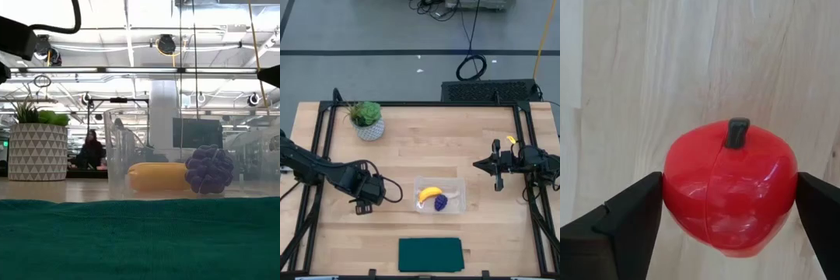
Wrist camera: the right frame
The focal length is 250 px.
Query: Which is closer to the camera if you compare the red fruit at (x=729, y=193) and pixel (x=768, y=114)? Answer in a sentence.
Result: That would be the red fruit at (x=729, y=193).
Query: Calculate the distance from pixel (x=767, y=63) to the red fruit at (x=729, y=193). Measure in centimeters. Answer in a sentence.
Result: It comes to 10.7cm.
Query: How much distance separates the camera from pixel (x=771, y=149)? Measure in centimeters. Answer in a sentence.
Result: Pixel (x=771, y=149) sits about 9.5cm away.
